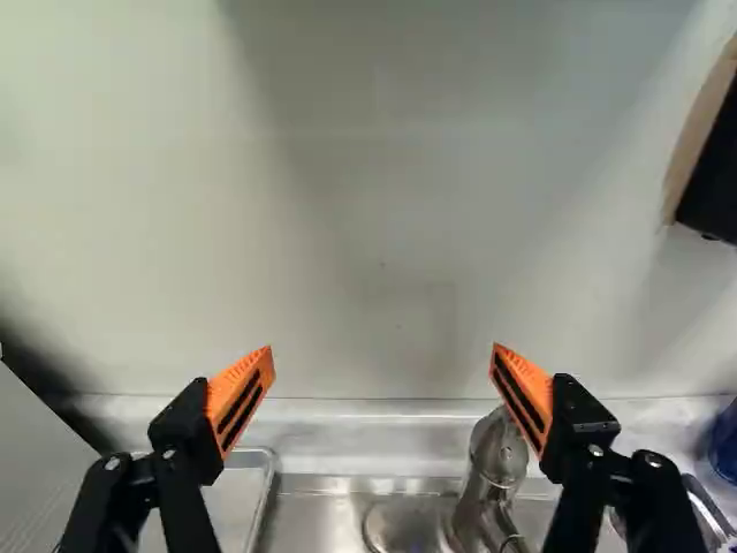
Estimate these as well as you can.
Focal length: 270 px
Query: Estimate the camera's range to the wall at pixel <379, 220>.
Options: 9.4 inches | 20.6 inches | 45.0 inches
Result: 9.4 inches
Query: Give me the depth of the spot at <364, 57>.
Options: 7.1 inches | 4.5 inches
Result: 7.1 inches
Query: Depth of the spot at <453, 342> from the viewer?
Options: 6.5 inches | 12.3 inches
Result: 12.3 inches
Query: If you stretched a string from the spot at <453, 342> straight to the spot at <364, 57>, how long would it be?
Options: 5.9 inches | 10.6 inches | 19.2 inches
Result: 10.6 inches
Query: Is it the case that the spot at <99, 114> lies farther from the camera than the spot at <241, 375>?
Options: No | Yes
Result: Yes
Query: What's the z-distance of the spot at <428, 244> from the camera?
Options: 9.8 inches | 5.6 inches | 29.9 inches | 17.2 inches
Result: 9.8 inches
